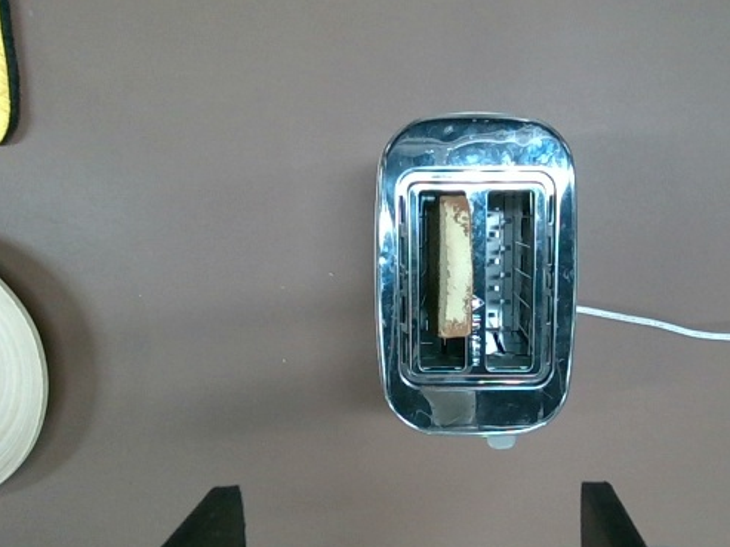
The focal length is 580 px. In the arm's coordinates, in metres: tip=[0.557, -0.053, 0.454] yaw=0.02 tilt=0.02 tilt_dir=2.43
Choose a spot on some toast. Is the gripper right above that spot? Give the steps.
Toast: pixel (456, 266)
Where the gripper would land: (438, 328)
Error right in the image ~ 0.014 m
Error up in the image ~ 0.048 m
Image right, in the arm's axes = (cos(yaw), sin(yaw)) = (cos(0.02), sin(0.02)) = (1.000, 0.020)
Image up, in the arm's axes = (-sin(yaw), cos(yaw)) = (-0.020, 1.000)
Move = error right * image right + error up * image up = 0.014 * (1.000, 0.020) + 0.048 * (-0.020, 1.000) = (0.013, 0.048) m
Goal = tip + move = (0.557, -0.053) + (0.013, 0.048) = (0.570, -0.005) m
Distance to move = sqrt(0.013**2 + 0.048**2) = 0.050 m
Lined up (within 0.02 m)? 0.050 >= 0.02, so no
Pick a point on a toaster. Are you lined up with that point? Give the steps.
Toaster: pixel (477, 150)
Where the gripper would land: (438, 328)
Error right in the image ~ 0.031 m
Error up in the image ~ 0.131 m
Image right, in the arm's axes = (cos(yaw), sin(yaw)) = (cos(0.02), sin(0.02)) = (1.000, 0.020)
Image up, in the arm's axes = (-sin(yaw), cos(yaw)) = (-0.020, 1.000)
Move = error right * image right + error up * image up = 0.031 * (1.000, 0.020) + 0.131 * (-0.020, 1.000) = (0.028, 0.132) m
Goal = tip + move = (0.557, -0.053) + (0.028, 0.132) = (0.585, 0.079) m
Distance to move = sqrt(0.028**2 + 0.132**2) = 0.135 m
Lined up (within 0.02 m)? 0.135 >= 0.02, so no
